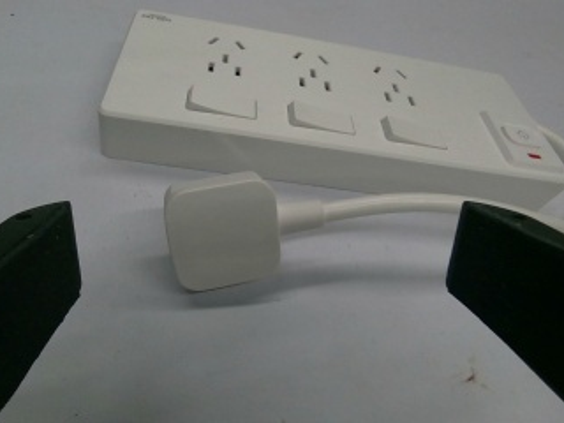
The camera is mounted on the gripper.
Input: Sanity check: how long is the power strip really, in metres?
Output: About 0.212 m.
